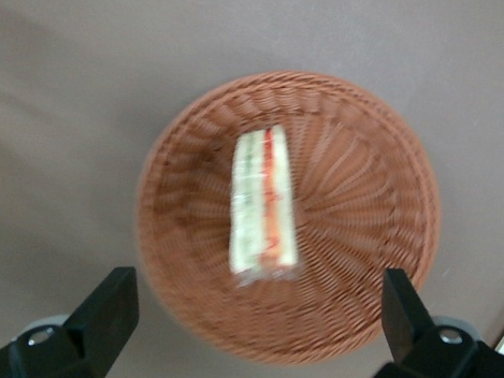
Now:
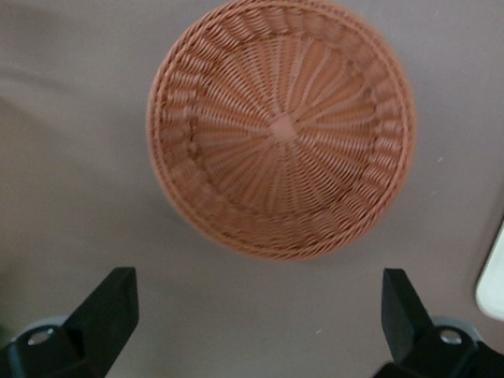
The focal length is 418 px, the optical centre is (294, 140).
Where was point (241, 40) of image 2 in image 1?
[264, 110]
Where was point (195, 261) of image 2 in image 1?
[158, 335]
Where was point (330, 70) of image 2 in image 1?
[354, 162]
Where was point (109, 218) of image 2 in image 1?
[67, 272]
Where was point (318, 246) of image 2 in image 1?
[305, 354]
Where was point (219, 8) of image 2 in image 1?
[252, 77]
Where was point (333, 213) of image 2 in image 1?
[326, 314]
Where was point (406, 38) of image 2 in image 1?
[439, 142]
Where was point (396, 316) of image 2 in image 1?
on the gripper
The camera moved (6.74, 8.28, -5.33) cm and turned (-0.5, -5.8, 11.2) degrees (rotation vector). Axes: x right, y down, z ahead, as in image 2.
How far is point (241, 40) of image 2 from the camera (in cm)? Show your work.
In image 1: (264, 110)
Lens distortion: small
With the camera's turn undone = (264, 110) rotated by (0.5, 5.8, -11.2) degrees = (300, 109)
Shift in y = 109 - 40 = 69 px
Pixels from centre = 109 - 140 = -31 px
Depth = (focal length · move down - pixels from centre · move ahead) / shift = (418 · 8.28 - (-31) · (-5.33)) / 69 = (3461.04 - 165.23) / 69 = 3295.81 / 69 = 47.8 cm
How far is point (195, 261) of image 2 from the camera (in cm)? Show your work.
In image 1: (158, 335)
Lens distortion: small
With the camera's turn undone = (158, 335) rotated by (0.5, 5.8, -11.2) degrees = (242, 344)
Shift in y = 344 - 261 = 83 px
Pixels from centre = 344 - 140 = 204 px
Depth = (focal length · move down - pixels from centre · move ahead) / shift = (418 · 8.28 - 204 · (-5.33)) / 83 = (3461.04 - (-1087.32)) / 83 = 4548.36 / 83 = 54.8 cm
